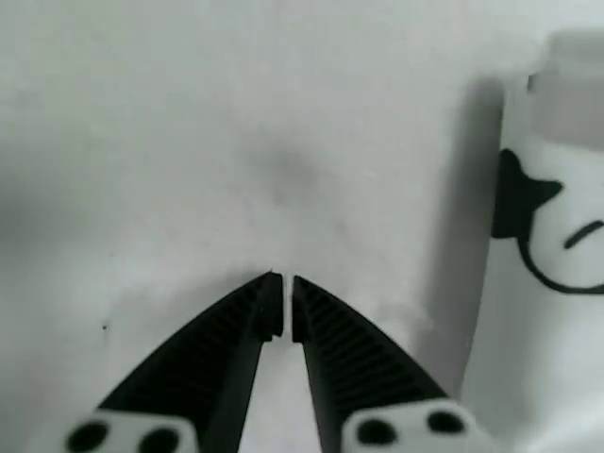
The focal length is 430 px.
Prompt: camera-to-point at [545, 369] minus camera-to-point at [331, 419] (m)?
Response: 0.038 m

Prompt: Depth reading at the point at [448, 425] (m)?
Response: 0.077 m

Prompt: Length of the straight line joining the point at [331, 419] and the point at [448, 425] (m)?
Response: 0.022 m

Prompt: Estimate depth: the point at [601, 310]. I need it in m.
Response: 0.119 m

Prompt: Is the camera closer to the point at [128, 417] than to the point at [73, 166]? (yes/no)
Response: yes

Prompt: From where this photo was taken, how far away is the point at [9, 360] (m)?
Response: 0.140 m

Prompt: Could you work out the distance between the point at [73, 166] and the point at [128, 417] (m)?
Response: 0.079 m

